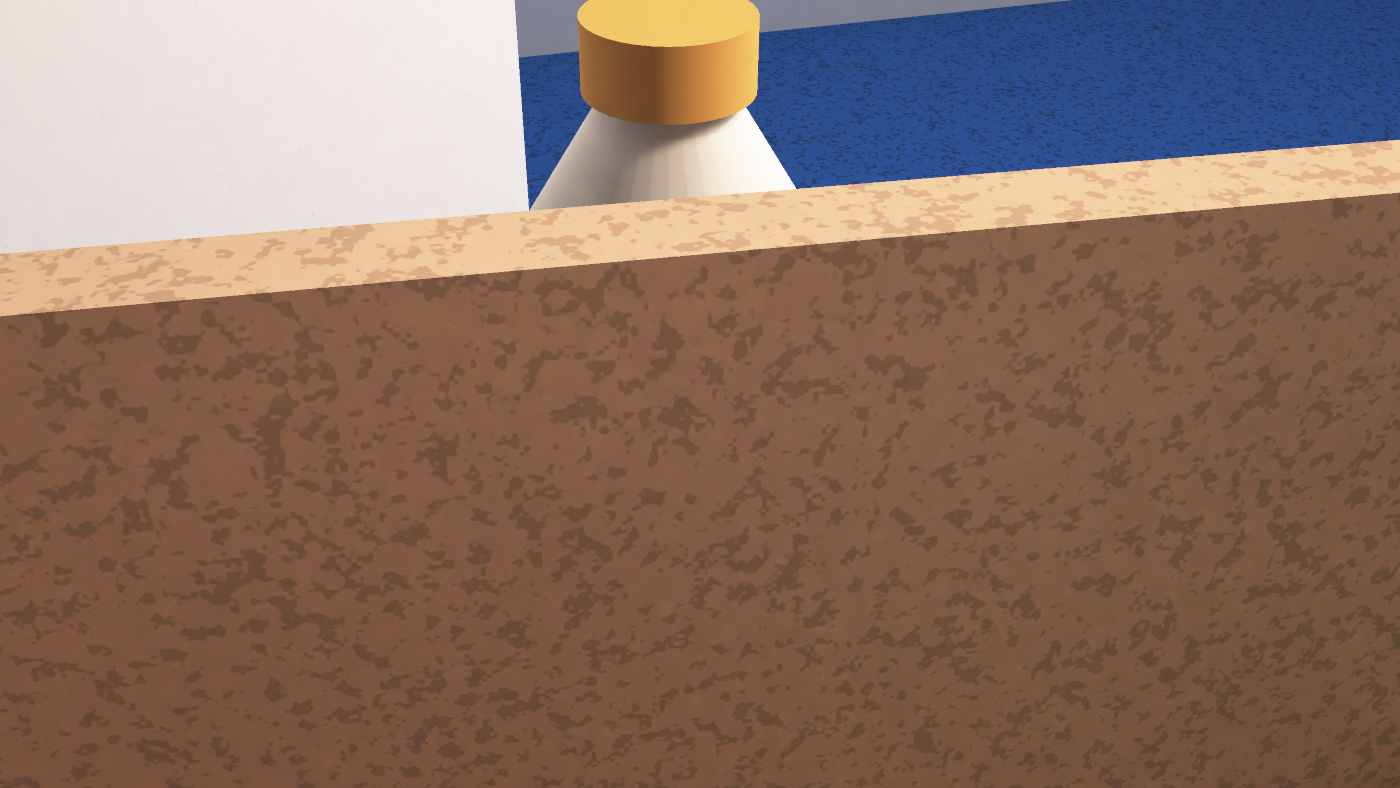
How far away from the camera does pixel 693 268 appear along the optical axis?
0.433ft

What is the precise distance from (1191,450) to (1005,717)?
4.4 centimetres

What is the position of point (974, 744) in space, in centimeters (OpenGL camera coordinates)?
(3.6, -4.6, -18.0)

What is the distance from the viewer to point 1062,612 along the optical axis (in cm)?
16.9

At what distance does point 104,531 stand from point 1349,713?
0.531 feet

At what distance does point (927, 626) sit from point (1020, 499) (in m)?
0.020

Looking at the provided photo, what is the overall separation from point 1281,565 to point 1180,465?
0.025m

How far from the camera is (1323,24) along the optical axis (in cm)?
286.6

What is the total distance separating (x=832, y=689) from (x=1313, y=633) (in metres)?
0.065

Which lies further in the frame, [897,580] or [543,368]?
[897,580]

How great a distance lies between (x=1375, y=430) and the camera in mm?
162

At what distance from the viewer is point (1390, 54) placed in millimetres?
2728

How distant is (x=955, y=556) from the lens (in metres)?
0.160

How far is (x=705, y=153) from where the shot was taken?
228 millimetres

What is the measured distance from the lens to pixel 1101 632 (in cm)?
17.3

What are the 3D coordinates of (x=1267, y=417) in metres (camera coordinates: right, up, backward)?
(0.064, -0.003, -0.158)

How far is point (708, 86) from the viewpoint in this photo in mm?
221

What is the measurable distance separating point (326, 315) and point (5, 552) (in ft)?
0.134

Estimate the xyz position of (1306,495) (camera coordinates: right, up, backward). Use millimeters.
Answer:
(73, -12, -166)
